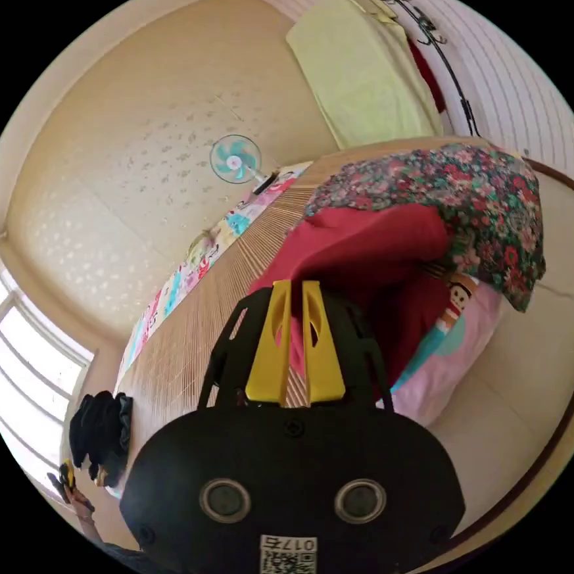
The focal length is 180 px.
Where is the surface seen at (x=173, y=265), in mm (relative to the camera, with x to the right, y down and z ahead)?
(-1028, -186, 1489)

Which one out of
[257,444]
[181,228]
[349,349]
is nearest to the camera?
[257,444]

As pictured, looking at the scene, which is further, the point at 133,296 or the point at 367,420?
the point at 133,296

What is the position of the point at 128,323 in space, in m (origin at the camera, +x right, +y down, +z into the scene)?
(-1.720, 0.404, 1.545)

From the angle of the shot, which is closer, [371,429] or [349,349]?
[371,429]

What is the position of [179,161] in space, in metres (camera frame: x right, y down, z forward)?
(-0.835, -0.951, 1.071)

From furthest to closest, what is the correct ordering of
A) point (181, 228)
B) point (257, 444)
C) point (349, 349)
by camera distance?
1. point (181, 228)
2. point (349, 349)
3. point (257, 444)

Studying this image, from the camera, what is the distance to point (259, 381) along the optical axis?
0.208ft

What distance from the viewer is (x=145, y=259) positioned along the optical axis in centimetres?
135.3

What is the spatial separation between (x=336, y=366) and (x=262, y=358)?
0.03m

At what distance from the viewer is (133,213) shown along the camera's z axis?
1.12 metres

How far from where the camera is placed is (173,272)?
1.51 metres

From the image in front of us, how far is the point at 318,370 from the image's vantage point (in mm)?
66

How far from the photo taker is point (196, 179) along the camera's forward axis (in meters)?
1.20

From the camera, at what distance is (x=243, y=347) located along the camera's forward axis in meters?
0.07

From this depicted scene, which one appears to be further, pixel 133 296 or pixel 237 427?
pixel 133 296

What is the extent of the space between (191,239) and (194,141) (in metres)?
0.81

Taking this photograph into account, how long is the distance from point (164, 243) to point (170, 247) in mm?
64

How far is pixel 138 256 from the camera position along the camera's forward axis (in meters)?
1.31

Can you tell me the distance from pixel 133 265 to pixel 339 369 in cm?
191.3

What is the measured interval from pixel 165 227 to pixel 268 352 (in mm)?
1670

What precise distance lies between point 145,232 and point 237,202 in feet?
2.74

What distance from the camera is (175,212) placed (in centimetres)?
127.6
